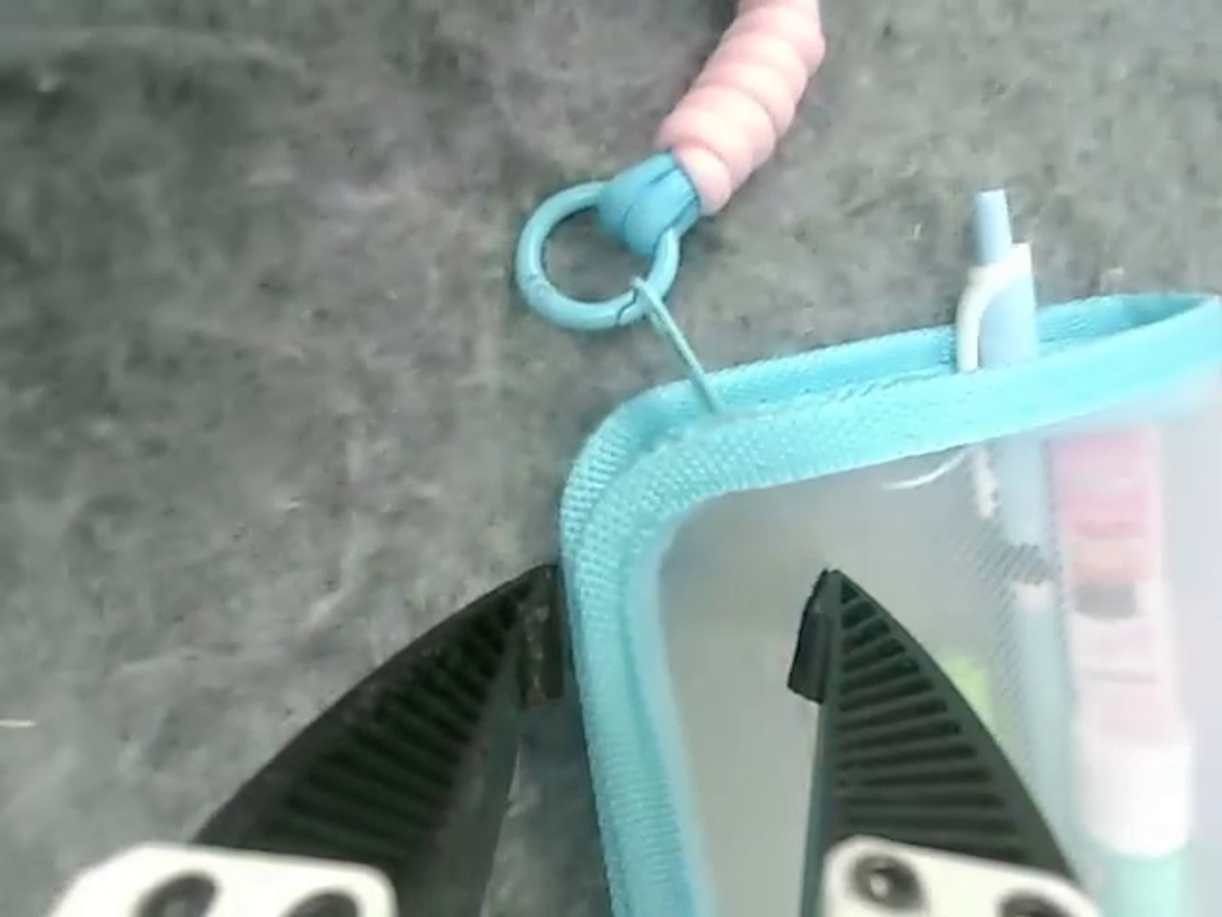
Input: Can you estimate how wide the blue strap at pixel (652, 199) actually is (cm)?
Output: 1.4 centimetres
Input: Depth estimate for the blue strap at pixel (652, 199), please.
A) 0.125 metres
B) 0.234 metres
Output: A
